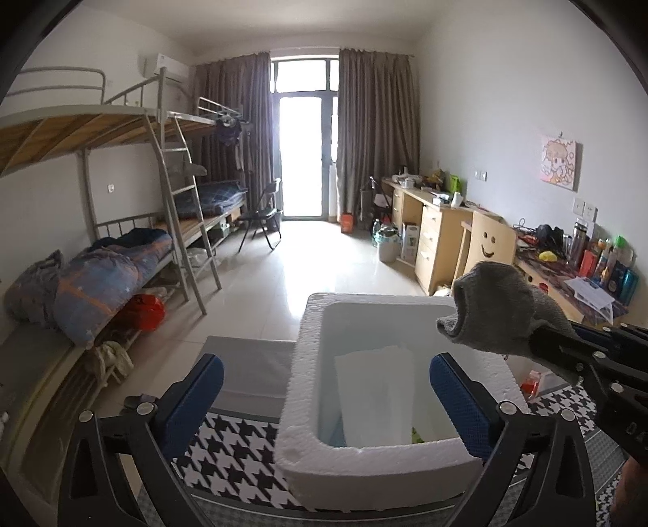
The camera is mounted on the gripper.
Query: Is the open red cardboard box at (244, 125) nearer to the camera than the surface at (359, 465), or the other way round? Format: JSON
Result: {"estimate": null}
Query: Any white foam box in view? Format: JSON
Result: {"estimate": true}
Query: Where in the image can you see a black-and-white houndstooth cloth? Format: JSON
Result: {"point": [231, 450]}
